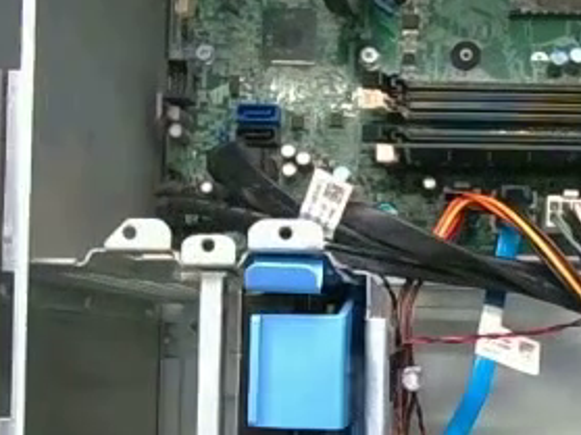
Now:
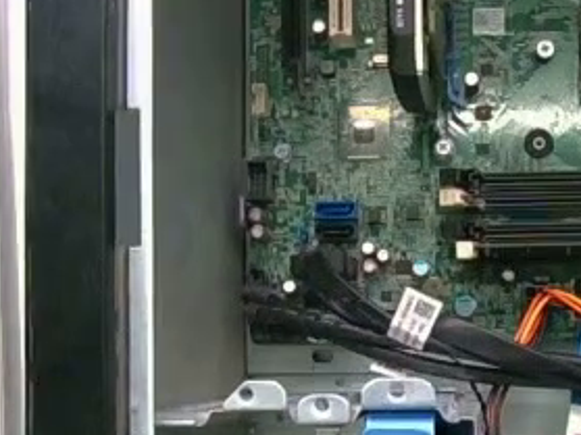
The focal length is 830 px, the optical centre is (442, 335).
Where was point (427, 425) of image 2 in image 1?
[315, 268]
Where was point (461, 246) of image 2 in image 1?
[381, 149]
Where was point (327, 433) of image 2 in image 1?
[214, 279]
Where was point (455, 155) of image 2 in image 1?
[380, 63]
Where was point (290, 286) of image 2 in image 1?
[207, 186]
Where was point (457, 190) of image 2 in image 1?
[379, 93]
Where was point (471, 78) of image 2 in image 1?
out of view
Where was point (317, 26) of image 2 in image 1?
out of view
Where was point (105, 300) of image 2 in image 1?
out of view
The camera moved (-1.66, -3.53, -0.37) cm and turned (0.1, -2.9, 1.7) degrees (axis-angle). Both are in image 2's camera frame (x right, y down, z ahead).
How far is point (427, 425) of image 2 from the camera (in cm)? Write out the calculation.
Match in image 1: (315, 268)
Lens distortion: small
Without the rotation = (315, 268) rotated by (-0.1, 2.9, -1.7) degrees = (356, 273)
Parallax in y = 273 - 425 = -152 px
Pixels from centre = 273 - 335 = -62 px
Depth = (focal length * move down - pixels from centre * move ahead) / parallax = (830 * (-3.53) - (-62) * (-0.37)) / (-152) = (-2929.9 - 22.94) / (-152) = -2952.84 / (-152) = 19.4 cm
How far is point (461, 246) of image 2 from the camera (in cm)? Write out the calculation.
Match in image 1: (381, 149)
Lens distortion: small
Without the rotation = (381, 149) rotated by (-0.1, 2.9, -1.7) degrees = (418, 152)
Parallax in y = 152 - 246 = -94 px
Pixels from centre = 152 - 335 = -183 px
Depth = (focal length * move down - pixels from centre * move ahead) / parallax = (830 * (-3.53) - (-183) * (-0.37)) / (-94) = (-2929.9 - 67.71) / (-94) = -2997.61 / (-94) = 31.9 cm
